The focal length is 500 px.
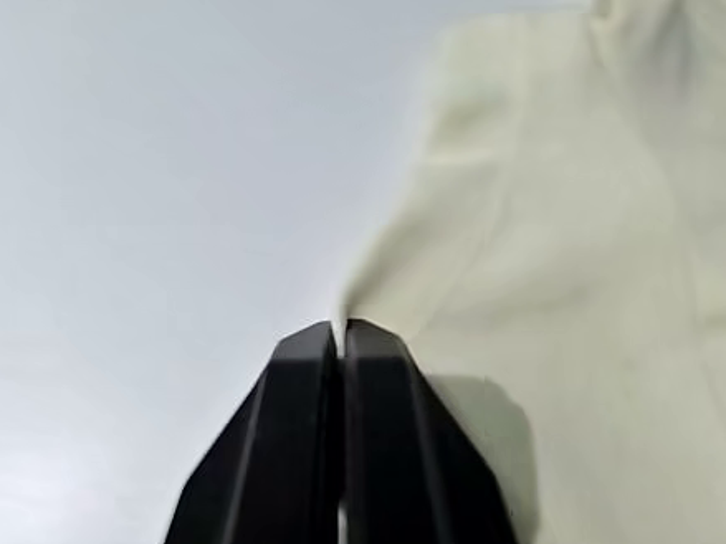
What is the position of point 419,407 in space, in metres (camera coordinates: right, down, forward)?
(0.008, 0.018, 0.065)

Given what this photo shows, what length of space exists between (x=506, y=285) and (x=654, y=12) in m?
0.109

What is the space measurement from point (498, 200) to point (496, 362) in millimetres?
39

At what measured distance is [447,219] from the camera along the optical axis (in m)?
0.114

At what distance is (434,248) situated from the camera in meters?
0.112

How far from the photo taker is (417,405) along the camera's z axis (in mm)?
65

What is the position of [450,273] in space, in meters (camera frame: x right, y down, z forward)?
(0.019, 0.000, 0.109)

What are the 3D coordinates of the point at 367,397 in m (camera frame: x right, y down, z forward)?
(0.001, 0.017, 0.067)

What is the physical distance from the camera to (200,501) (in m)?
0.058

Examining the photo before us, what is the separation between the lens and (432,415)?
0.212 ft

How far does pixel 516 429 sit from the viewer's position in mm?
97

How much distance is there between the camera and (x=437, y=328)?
0.344 ft

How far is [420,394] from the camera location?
2.67 inches

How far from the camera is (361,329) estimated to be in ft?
0.279
